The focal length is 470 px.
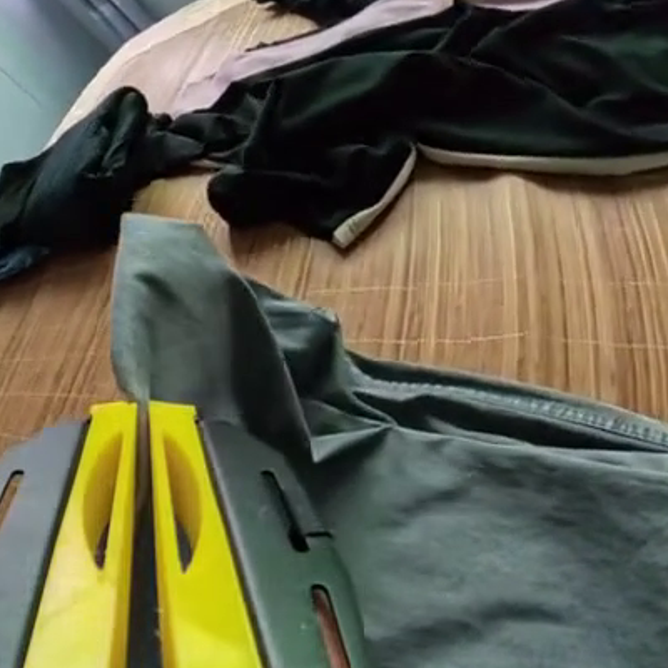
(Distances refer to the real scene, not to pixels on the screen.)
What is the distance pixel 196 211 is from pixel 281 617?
60.9 cm

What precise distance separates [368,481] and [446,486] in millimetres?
52

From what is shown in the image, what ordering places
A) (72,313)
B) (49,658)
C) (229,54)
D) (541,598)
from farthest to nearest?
(229,54) → (72,313) → (541,598) → (49,658)

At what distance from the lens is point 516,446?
0.271 meters

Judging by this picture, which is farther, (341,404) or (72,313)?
(72,313)

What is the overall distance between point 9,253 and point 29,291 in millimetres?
110

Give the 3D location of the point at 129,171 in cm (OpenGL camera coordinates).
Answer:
(-29.0, 26.0, -65.2)

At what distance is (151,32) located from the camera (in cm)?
132.2

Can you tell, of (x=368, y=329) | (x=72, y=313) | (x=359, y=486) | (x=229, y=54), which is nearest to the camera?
(x=359, y=486)

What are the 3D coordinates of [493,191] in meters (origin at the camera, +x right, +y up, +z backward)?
(0.157, 0.135, -0.447)

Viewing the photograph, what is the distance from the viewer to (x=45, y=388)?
54.3cm

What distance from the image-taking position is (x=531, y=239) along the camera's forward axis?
405 millimetres

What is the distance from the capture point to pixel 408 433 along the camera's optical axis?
1.016ft

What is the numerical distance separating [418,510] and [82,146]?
681 millimetres

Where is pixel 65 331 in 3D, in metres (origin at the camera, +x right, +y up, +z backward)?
(-0.379, 0.015, -0.596)

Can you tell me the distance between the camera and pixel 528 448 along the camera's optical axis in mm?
268

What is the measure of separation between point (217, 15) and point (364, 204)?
1001 mm

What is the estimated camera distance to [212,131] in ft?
2.110

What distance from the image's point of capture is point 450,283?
0.410 m

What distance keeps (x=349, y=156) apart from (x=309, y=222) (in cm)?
8.1

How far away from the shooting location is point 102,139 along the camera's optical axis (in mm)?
632

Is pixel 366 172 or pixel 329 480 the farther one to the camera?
pixel 366 172
